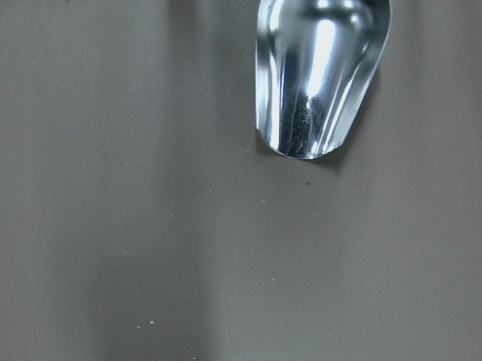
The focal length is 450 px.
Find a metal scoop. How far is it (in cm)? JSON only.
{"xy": [321, 42], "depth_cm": 34.9}
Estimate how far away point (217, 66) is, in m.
0.370
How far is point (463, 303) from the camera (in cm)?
35.7
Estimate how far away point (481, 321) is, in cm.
35.6
